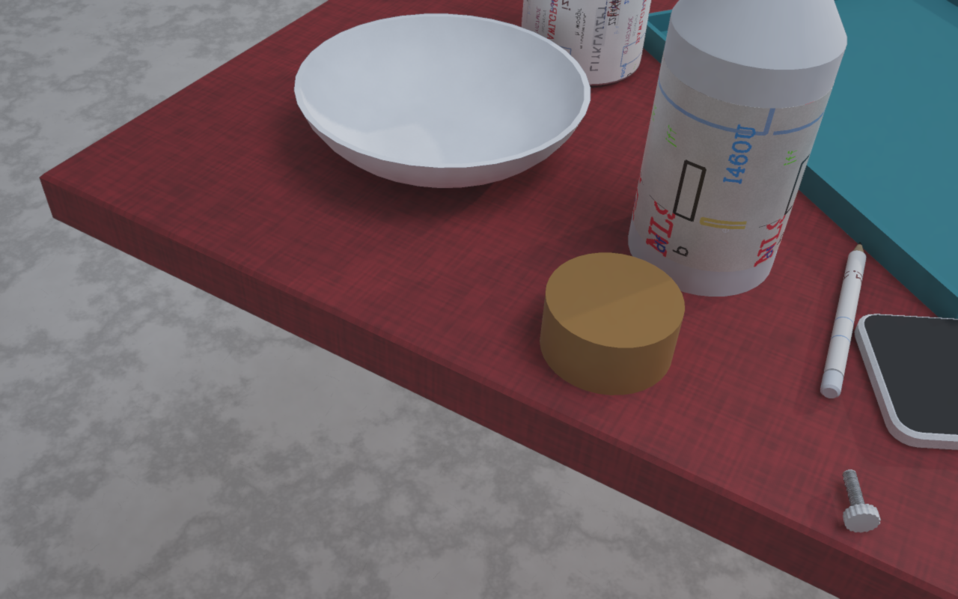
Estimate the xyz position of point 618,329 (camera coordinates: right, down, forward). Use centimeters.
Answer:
(5.5, 1.2, 36.9)

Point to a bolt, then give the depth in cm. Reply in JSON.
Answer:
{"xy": [858, 509], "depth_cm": 33.1}

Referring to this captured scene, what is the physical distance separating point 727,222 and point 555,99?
148 mm

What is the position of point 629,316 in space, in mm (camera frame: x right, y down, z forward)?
(60, 7, 375)

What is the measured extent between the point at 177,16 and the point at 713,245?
1.774m

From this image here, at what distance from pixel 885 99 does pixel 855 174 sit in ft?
0.287

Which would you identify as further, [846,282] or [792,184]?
[846,282]

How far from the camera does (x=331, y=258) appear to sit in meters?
0.435

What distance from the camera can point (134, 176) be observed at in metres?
0.475

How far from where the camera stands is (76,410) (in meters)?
1.168

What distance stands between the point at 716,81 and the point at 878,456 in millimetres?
157

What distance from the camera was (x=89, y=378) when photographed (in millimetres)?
1208

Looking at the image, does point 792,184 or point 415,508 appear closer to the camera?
point 792,184

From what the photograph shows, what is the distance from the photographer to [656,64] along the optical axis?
0.580 meters

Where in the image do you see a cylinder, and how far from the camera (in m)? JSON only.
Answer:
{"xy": [611, 323], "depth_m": 0.371}

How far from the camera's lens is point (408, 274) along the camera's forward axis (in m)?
0.429

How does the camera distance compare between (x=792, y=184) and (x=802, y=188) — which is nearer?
(x=792, y=184)

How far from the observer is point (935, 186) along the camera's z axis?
19.34 inches

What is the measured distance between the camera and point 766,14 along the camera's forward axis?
0.345 meters
